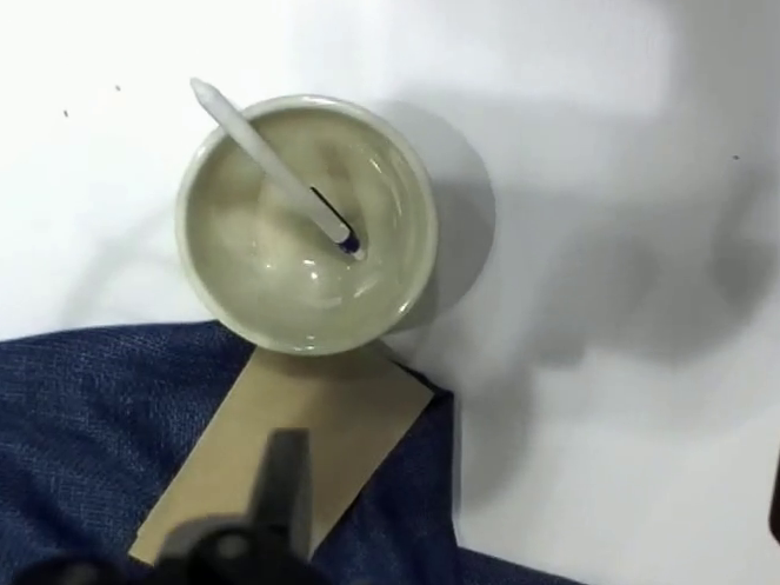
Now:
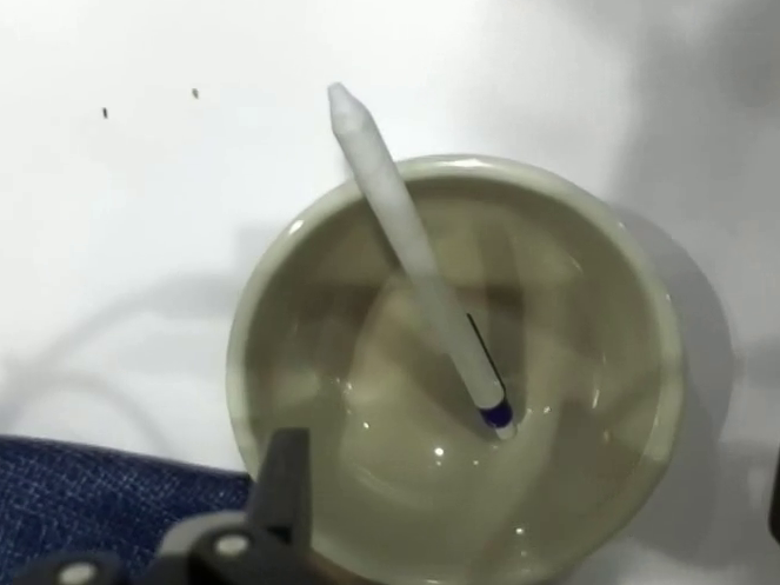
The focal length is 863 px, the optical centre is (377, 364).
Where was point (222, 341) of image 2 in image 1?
[171, 235]
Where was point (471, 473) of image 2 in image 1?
[342, 282]
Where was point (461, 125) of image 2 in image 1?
[283, 72]
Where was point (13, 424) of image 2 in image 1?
[61, 323]
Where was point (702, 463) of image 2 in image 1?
[484, 246]
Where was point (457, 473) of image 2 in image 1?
[333, 284]
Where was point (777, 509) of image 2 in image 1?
on the gripper
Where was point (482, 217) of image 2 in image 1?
[302, 129]
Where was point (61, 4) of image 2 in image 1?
[22, 53]
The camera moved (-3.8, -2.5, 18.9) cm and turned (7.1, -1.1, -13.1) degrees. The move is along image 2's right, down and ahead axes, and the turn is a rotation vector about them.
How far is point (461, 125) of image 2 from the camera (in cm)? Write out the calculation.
In image 1: (283, 72)
Lens distortion: small
Corrected for the turn = (283, 72) rotated by (-7.1, 1.1, 13.1) degrees = (357, 175)
Shift in x = 357 - 461 = -104 px
Pixels from centre = 357 - 377 = -20 px
Depth = (focal length · move right - pixels from centre · move ahead) / shift = (863 · (-3.8) - (-20) · 18.9) / (-104) = (-3279.4 - (-378)) / (-104) = -2901.4 / (-104) = 27.9 cm
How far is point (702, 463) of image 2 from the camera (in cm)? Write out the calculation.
In image 1: (484, 246)
Lens distortion: small
Corrected for the turn = (484, 246) rotated by (-7.1, 1.1, 13.1) degrees = (512, 382)
Shift in x = 512 - 702 = -190 px
Pixels from centre = 512 - 377 = 135 px
Depth = (focal length · move right - pixels from centre · move ahead) / shift = (863 · (-3.8) - 135 · 18.9) / (-190) = (-3279.4 - 2551.5) / (-190) = -5830.9 / (-190) = 30.7 cm
